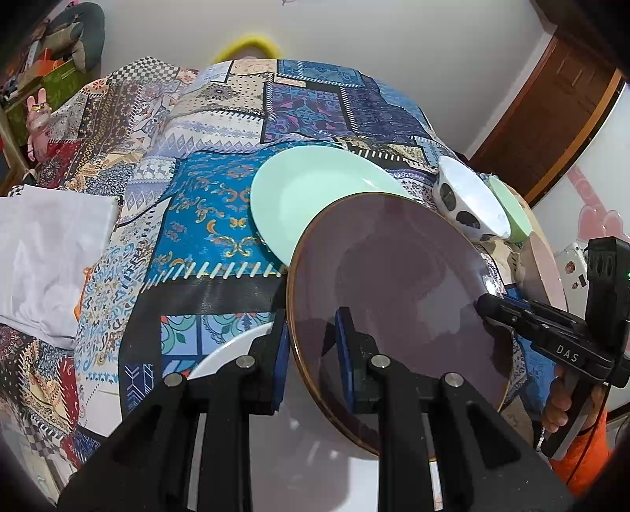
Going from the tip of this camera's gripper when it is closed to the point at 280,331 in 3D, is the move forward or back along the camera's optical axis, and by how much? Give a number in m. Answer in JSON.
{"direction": "back", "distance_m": 0.033}

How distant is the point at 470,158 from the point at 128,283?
265.3 cm

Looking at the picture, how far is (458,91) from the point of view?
134.5 centimetres

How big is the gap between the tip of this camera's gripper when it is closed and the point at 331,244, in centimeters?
4.5

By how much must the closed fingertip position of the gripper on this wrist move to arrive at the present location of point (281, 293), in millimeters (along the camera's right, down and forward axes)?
(-24, -7, 43)

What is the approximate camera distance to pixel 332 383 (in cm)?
10.3

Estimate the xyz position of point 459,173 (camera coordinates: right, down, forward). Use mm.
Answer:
(219, -123, 306)

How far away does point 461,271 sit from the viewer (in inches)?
7.31

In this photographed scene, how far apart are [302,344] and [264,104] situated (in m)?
0.52

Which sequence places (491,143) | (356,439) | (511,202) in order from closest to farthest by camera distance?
(356,439) < (511,202) < (491,143)

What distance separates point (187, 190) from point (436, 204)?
11.86 inches

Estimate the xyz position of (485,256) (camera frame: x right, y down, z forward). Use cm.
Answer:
(21.9, 0.2, 25.7)

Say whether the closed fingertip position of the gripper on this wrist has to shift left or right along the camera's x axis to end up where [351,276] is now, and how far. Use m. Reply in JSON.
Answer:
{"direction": "right", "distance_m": 0.022}

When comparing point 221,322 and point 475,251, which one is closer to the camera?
point 221,322

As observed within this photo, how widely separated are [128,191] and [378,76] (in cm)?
158.7

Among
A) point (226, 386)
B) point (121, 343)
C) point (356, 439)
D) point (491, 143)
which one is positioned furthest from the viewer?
point (491, 143)

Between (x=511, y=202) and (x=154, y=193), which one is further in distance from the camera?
(x=511, y=202)

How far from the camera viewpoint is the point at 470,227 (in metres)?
0.24

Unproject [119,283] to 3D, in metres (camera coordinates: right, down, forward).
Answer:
(-0.192, 0.029, 0.180)

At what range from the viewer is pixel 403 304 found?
15.1cm

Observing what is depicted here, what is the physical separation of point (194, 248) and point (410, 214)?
0.18 metres

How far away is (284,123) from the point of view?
16.36 inches

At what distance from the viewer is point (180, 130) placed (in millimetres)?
322

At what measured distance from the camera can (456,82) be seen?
127.0 cm

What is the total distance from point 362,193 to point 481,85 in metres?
2.20

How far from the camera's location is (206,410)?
62 mm

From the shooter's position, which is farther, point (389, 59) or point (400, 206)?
point (389, 59)
